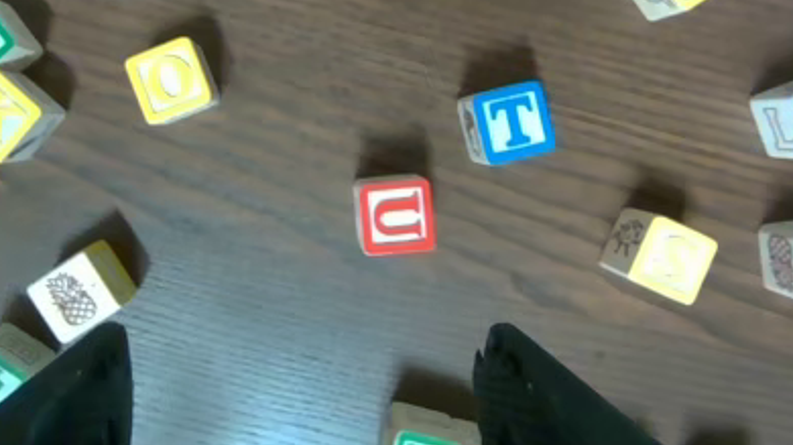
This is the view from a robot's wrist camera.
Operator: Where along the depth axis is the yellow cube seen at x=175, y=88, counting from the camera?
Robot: 0.280 m.
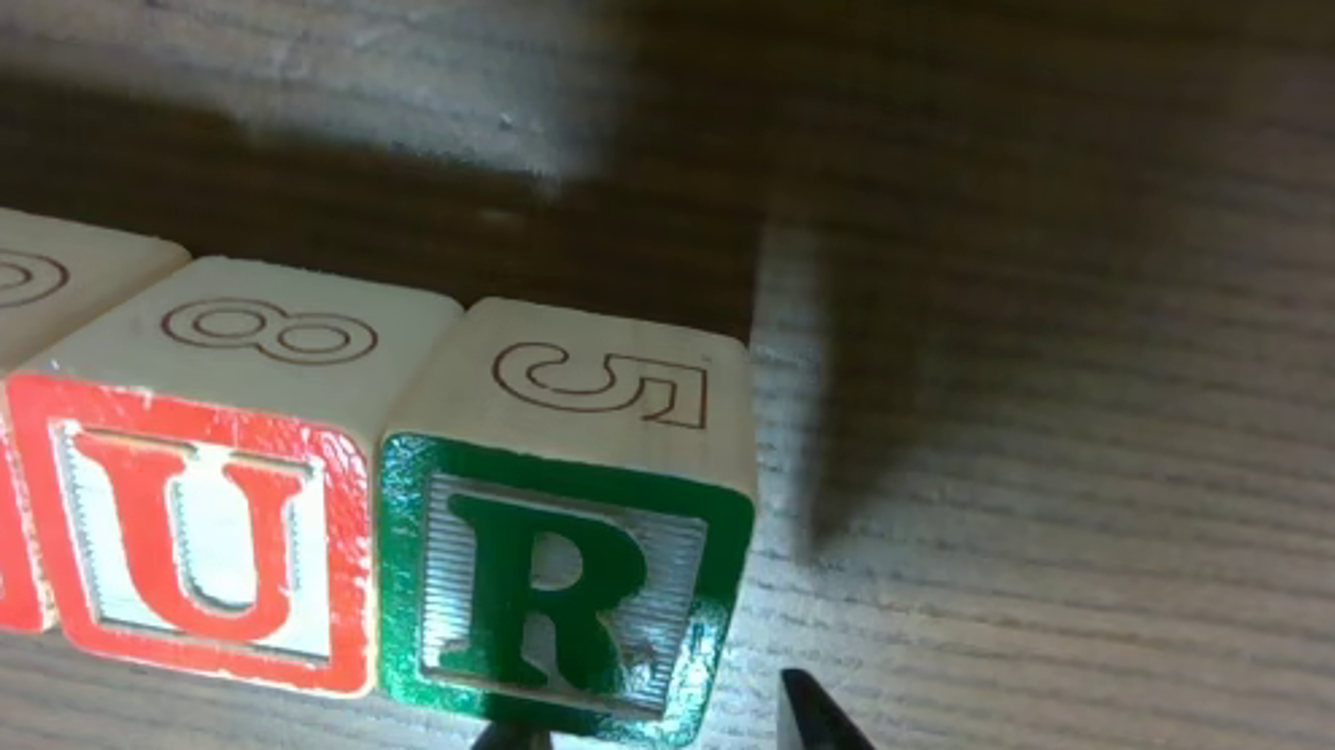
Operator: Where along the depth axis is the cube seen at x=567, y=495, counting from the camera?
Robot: 0.069 m.
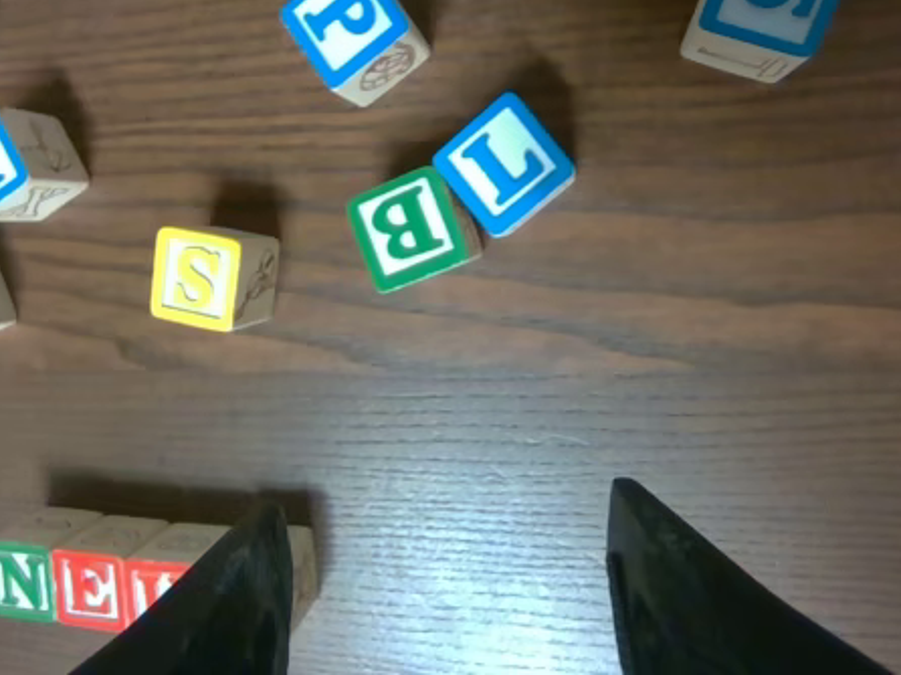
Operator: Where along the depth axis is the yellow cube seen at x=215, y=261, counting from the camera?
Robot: 0.208 m.
